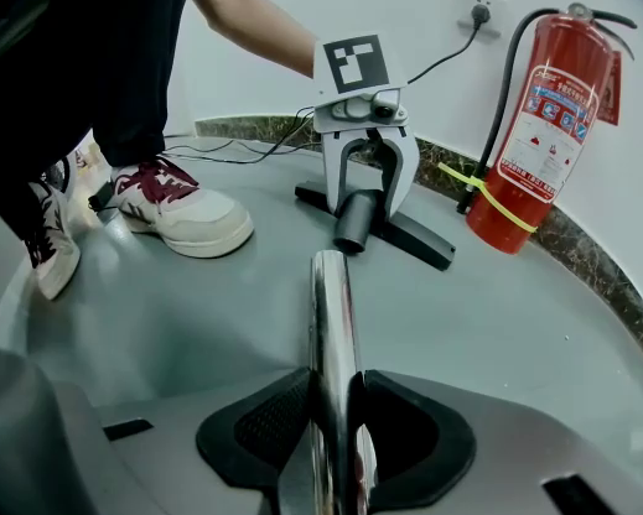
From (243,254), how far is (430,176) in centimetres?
44.2

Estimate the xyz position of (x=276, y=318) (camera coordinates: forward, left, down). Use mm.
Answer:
(174, 44, 59)

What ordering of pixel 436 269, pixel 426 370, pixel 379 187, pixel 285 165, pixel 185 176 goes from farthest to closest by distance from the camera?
pixel 285 165, pixel 379 187, pixel 185 176, pixel 436 269, pixel 426 370

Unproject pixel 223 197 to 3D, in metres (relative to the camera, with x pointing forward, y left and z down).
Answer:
(0.237, 0.132, -0.082)

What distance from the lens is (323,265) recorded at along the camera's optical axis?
0.136 meters

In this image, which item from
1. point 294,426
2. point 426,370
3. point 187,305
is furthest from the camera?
point 187,305

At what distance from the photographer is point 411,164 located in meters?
0.199

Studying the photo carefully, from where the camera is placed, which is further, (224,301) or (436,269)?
(436,269)

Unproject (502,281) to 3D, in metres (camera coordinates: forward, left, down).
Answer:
(0.211, -0.276, 0.030)

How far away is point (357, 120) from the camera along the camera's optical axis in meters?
0.185

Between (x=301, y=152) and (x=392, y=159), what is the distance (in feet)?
1.356

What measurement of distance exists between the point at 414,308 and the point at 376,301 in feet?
0.144

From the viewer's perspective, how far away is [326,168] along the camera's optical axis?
0.216m

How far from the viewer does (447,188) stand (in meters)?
0.384

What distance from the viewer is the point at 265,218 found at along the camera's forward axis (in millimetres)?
290

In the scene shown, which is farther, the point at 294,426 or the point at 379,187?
the point at 379,187

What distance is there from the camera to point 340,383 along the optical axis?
0.312 ft

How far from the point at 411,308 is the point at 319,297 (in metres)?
0.117

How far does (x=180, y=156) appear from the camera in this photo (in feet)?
2.012

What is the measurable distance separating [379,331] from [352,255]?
103 millimetres

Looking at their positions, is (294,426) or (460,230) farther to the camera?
(460,230)

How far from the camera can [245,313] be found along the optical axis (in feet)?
0.581

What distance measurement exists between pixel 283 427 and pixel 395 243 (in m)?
0.240
